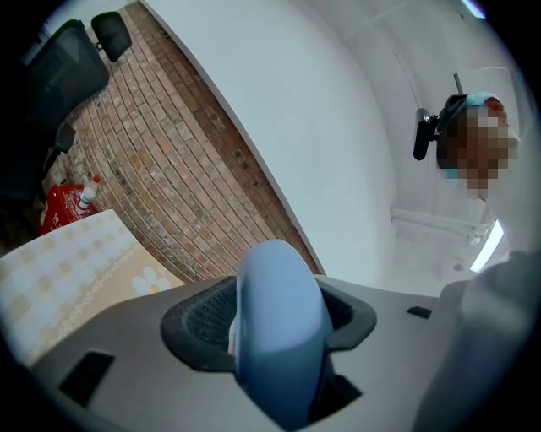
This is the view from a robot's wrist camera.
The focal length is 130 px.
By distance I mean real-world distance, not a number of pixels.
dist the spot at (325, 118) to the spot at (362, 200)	0.764 meters
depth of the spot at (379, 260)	1.547 meters
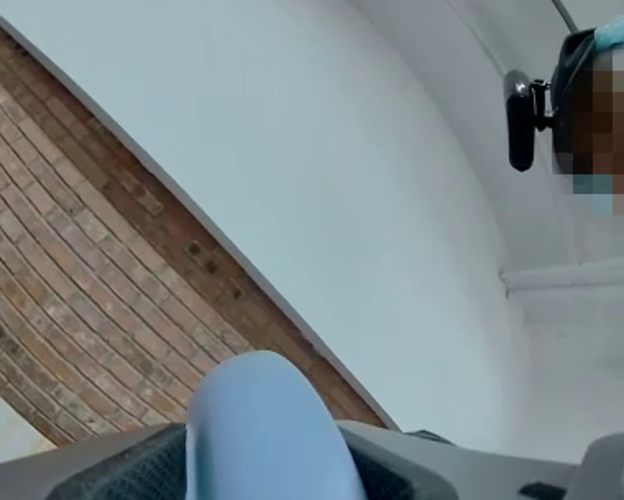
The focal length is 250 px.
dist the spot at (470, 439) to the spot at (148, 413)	1.881 meters
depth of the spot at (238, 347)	0.761 meters
